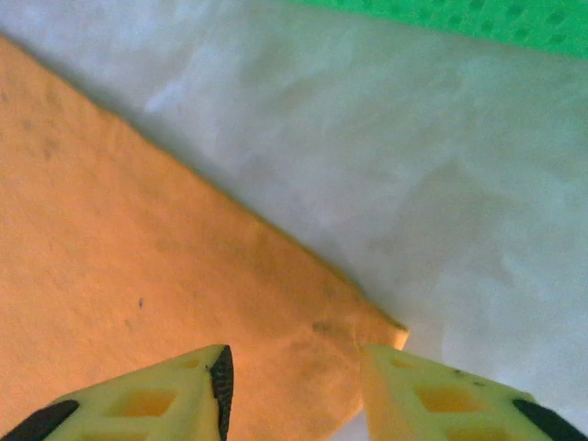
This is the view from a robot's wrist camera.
- Is moving the gripper left a move toward the orange cloth located at (133, 266)?
- Yep.
- From where the camera sits, is the green basket located at (558, 31) closer or farther than the orange cloth located at (133, 266)?
- Closer.
- Horizontally in the frame, is the green basket located at (558, 31) to the right or left of the hand?
- Right.
- To head to the green basket located at (558, 31), should the orange cloth located at (133, 266) move down or up in the image?
- Up.
